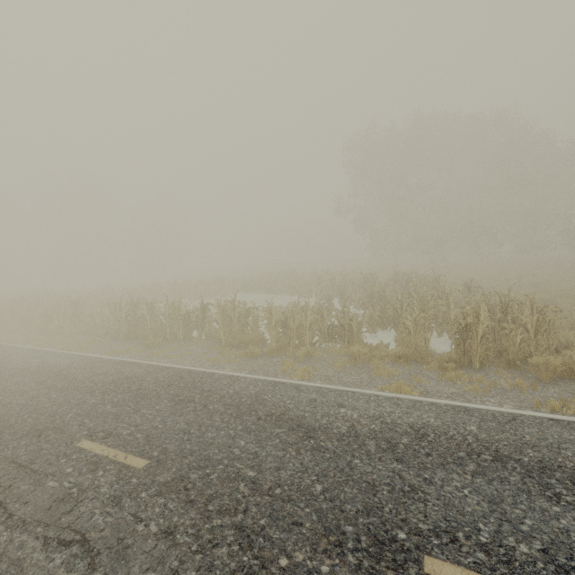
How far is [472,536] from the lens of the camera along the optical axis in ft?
10.4

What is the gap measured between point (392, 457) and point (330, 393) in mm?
2325

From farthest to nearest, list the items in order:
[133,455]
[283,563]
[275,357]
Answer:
[275,357] → [133,455] → [283,563]

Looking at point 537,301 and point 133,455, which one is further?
point 537,301

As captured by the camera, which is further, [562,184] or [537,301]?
[562,184]

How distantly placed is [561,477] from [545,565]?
153 centimetres

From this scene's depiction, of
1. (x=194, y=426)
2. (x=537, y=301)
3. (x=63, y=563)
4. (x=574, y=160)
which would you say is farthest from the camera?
(x=574, y=160)

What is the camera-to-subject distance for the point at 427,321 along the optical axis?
9953mm

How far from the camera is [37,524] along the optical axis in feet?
12.3

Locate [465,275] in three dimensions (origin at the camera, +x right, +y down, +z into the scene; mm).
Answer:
(14897, -1013, 24016)

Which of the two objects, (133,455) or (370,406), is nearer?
(133,455)

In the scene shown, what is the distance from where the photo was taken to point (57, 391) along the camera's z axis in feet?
25.6

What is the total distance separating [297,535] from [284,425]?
7.13 ft

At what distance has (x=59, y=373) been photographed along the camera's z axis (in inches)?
362

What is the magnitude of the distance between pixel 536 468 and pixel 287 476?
350 cm

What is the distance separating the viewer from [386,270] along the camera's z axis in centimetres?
3200

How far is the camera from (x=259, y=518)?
11.7 feet

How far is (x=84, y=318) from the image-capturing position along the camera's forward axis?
18.6 m

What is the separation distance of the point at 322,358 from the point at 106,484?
6304 millimetres
